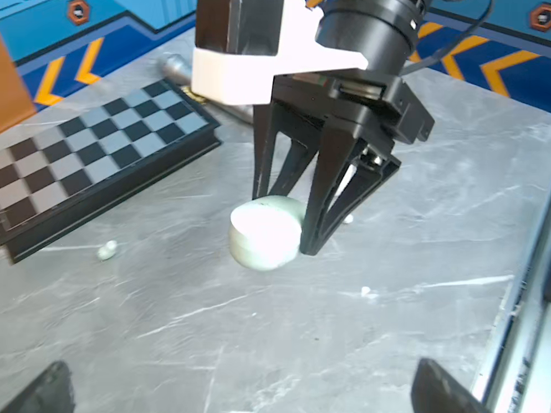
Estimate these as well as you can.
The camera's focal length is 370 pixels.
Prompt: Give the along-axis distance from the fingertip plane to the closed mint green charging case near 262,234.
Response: 4 inches in the pointing direction.

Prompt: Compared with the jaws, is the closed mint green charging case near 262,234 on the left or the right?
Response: From what I can see, right.

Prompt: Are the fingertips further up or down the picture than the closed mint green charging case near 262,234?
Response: The fingertips are further down in the picture.

